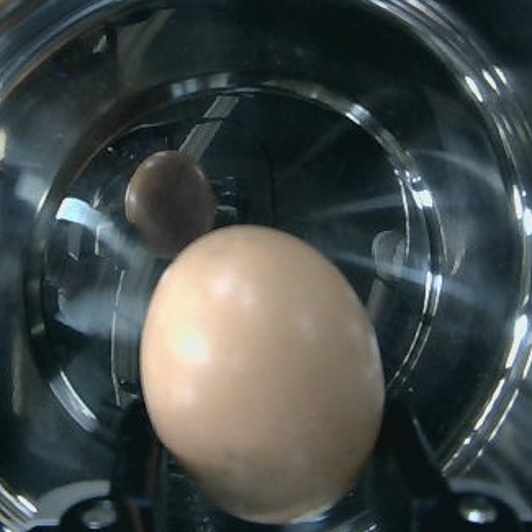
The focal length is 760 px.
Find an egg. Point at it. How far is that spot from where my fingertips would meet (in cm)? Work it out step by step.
Where the fingertips would meet: at (264, 446), depth: about 16.0 cm
Egg: at (261, 369), depth: about 13.4 cm
Forward = object depth - fingertip depth = 13.4 - 16.0 = -2.6 cm
Right of the fingertips: about -0.2 cm
Down from the fingertips: about -2.3 cm
Distance = sqrt(forward^2 + right^2 + down^2) = sqrt((-2.6)^2 + (-0.2)^2 + (-2.3)^2) = 3.5 cm
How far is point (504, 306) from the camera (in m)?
0.24
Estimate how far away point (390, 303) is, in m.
0.26
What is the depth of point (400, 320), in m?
0.26
